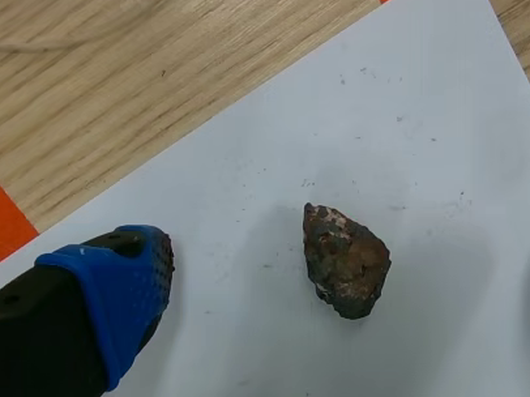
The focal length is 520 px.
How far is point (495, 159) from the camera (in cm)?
12.7
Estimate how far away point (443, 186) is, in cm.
12.8
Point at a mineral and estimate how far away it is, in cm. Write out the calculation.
Position in the image: (346, 261)
Endpoints: (303, 242), (382, 288)
Apparent span = √((382 − 303)² + (288 − 242)²) = 91 px
Real span ≈ 2.2 cm
Distance = focal length × real span ÷ apparent span = 520 × 2.2 ÷ 91 = 12.6 cm
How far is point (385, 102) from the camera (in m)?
0.121
